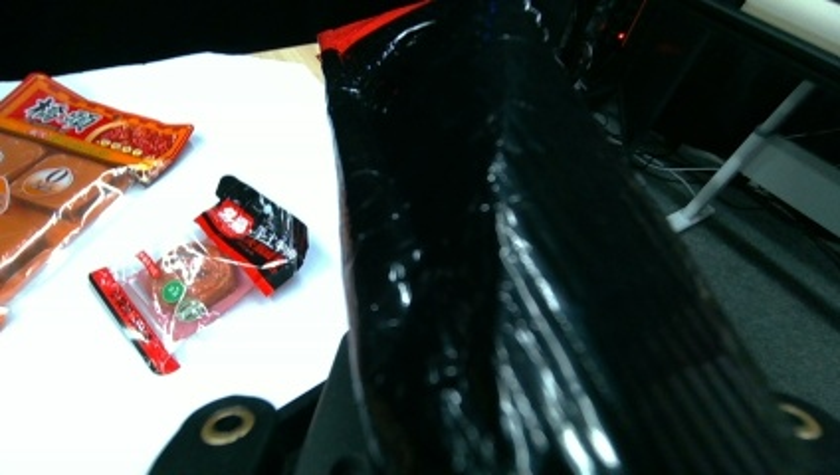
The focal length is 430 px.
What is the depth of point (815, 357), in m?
1.258
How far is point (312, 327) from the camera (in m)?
0.346
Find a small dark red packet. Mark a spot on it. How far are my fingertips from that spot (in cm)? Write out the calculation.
Where the fingertips would meet: pixel (453, 262), depth ≈ 11.2 cm
Small dark red packet: pixel (248, 226), depth ≈ 37.6 cm
Forward = object depth − fingertip depth = 37.6 − 11.2 = 26.4 cm
Right of the fingertips ≈ -15.8 cm
Down from the fingertips ≈ -1.6 cm
Distance = √(forward² + right² + down²) = √(26.4² + (-15.8)² + (-1.6)²) = 30.8 cm
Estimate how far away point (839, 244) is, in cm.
159.2
